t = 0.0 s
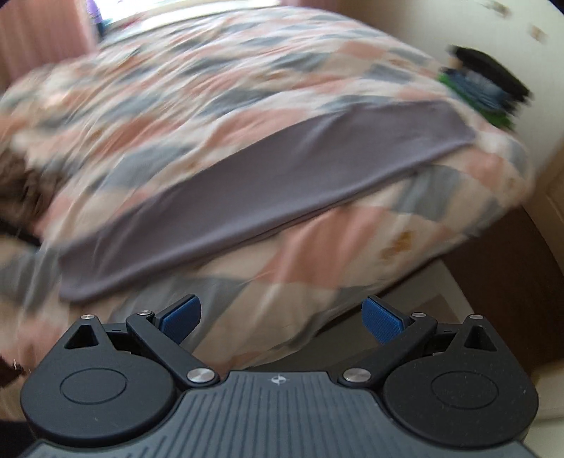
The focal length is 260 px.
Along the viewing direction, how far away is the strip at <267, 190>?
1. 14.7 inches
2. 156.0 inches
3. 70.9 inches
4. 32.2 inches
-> 1. 14.7 inches
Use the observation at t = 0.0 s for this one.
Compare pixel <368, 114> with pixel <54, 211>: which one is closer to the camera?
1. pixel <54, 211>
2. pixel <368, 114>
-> 1. pixel <54, 211>
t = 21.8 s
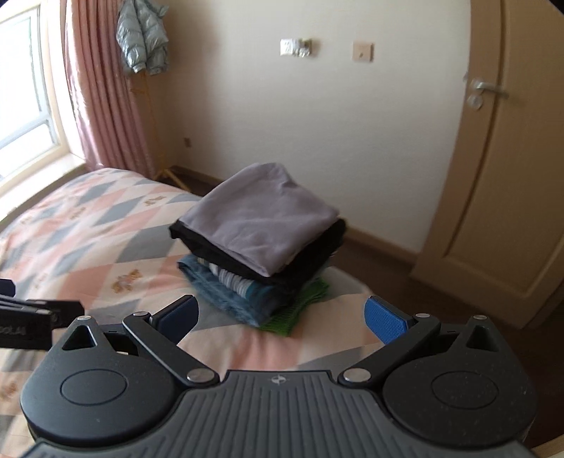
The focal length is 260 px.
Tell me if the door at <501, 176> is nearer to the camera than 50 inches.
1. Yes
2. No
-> 1. Yes
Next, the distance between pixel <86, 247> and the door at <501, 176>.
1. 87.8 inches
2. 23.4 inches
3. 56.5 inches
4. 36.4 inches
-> 3. 56.5 inches
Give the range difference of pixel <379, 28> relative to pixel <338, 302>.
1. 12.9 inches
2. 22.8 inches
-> 1. 12.9 inches
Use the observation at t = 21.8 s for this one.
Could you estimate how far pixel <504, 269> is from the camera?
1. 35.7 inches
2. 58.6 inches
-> 1. 35.7 inches
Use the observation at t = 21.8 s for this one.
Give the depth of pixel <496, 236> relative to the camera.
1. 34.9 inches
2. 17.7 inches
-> 1. 34.9 inches
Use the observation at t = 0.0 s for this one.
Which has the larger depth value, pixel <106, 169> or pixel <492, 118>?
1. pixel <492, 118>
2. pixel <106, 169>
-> 1. pixel <492, 118>
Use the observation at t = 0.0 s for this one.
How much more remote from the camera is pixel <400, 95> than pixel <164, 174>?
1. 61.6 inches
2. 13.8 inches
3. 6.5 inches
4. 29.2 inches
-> 3. 6.5 inches
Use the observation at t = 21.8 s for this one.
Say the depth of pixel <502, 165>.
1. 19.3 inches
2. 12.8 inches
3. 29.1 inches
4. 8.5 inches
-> 3. 29.1 inches
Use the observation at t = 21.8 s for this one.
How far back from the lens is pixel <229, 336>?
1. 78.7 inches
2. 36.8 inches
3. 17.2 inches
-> 3. 17.2 inches
